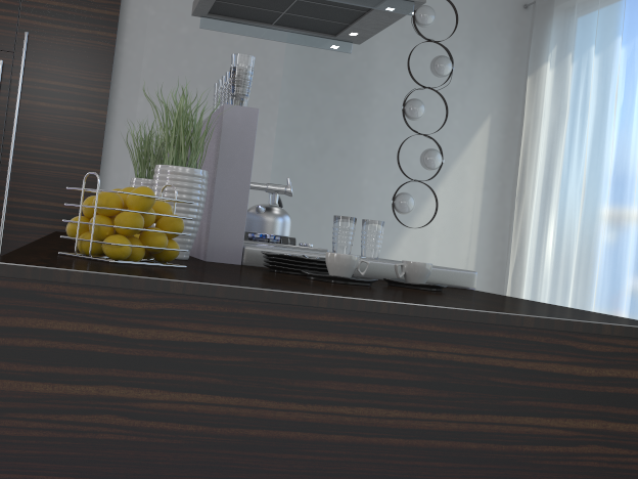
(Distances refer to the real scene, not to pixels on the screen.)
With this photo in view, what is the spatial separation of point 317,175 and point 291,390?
557 centimetres

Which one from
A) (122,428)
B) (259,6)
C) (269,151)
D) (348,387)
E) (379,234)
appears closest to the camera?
(122,428)

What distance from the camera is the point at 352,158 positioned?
7080 millimetres

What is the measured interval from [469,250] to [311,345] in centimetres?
597

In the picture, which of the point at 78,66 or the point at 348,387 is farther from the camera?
the point at 78,66

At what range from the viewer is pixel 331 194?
7.04 metres

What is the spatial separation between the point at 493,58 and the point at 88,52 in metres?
3.35

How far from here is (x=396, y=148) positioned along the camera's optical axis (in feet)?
23.5

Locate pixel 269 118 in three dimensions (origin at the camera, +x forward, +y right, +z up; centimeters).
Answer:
(603, -33, 81)

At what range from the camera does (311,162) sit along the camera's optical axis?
7.00m

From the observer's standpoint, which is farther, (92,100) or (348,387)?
(92,100)

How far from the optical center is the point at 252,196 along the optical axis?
6012 millimetres

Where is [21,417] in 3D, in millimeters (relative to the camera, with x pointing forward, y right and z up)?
(1387, -452, -270)

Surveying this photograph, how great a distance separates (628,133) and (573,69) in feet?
2.89

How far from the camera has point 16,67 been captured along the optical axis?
5.56 m

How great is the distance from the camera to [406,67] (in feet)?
23.5

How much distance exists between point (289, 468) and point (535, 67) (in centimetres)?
612

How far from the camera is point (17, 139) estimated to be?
558cm

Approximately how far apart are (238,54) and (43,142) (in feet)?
11.0

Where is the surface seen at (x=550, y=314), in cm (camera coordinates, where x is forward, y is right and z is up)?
(171, 43, -14)

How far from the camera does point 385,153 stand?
7147mm

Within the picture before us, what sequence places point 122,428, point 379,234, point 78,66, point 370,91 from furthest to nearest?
point 370,91, point 78,66, point 379,234, point 122,428

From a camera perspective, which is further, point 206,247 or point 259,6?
point 259,6
